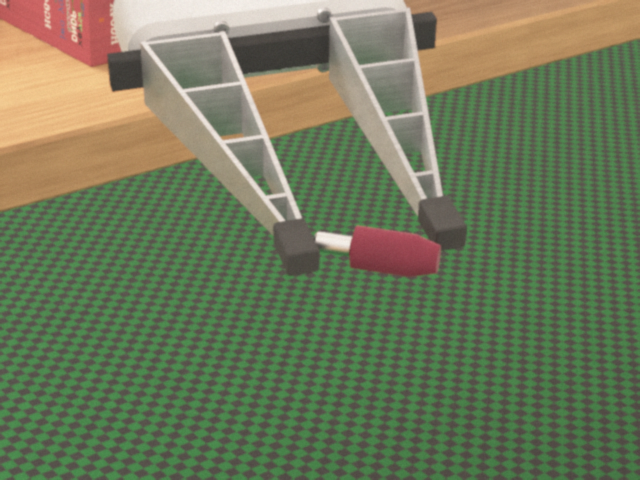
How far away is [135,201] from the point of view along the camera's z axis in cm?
262.1

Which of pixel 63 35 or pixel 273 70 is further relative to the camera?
pixel 63 35

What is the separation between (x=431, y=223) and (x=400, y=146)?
0.160ft

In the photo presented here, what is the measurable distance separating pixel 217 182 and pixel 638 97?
914 mm

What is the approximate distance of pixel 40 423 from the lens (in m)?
2.03

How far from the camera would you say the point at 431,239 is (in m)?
0.43

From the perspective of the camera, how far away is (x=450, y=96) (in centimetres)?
307.6

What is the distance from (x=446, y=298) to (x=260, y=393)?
15.06 inches

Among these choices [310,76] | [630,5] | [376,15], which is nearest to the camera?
[376,15]

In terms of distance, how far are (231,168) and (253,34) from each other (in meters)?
0.07

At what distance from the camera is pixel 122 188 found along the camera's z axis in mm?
2664

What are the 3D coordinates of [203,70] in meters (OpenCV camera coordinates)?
(-0.037, -0.054, 0.500)

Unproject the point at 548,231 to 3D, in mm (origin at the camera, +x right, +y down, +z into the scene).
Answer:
(371, -14, 2561)

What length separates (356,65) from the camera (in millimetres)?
484

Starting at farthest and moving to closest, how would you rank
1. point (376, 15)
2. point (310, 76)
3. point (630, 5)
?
point (630, 5) → point (310, 76) → point (376, 15)

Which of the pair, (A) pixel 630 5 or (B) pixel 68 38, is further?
(A) pixel 630 5

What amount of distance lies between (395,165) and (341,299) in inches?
74.31

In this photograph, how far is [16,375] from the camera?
2.13 m

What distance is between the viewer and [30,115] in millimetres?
709

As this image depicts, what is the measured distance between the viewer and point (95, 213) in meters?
2.58

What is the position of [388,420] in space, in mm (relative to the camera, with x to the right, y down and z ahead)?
(89, 235, 2057)

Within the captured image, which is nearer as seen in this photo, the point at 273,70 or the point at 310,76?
the point at 273,70

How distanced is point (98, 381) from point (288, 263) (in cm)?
173.9
